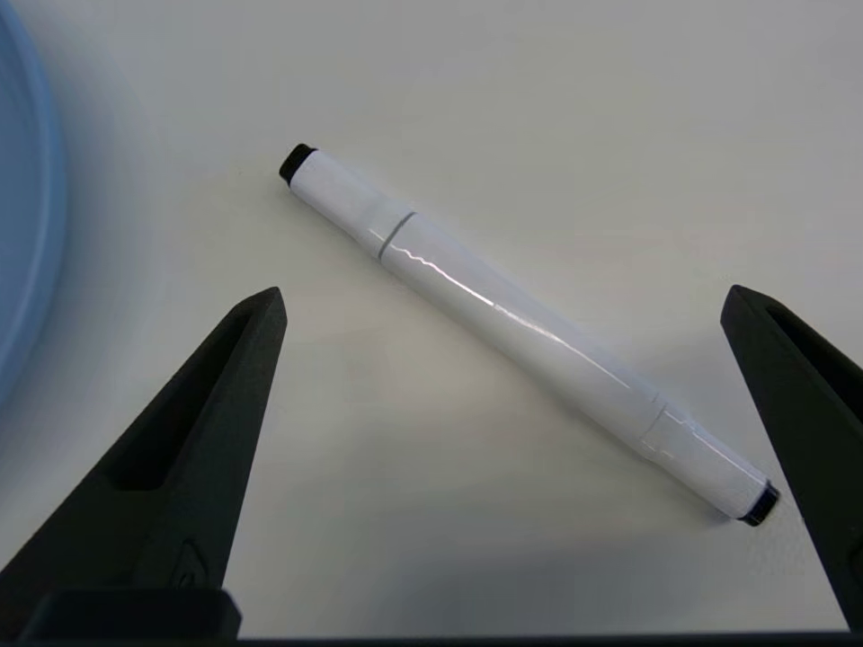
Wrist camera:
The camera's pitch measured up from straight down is 11 deg.
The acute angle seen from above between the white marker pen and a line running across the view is 37 deg.
